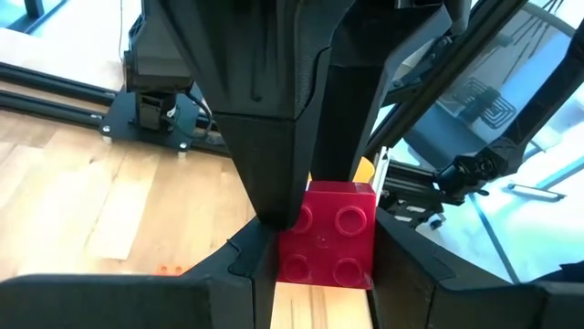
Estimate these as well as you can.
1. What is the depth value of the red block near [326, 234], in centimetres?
It's roughly 9.2 centimetres from the lens.
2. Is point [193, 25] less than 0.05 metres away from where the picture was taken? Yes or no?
No
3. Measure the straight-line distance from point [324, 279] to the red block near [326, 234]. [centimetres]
Straight line: 1.6 centimetres.
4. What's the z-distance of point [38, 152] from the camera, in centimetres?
Somewhere near 39.9 centimetres.
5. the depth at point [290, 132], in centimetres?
Somewhere near 7.7 centimetres.
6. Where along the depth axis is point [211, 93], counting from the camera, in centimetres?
Approximately 7.8 centimetres.
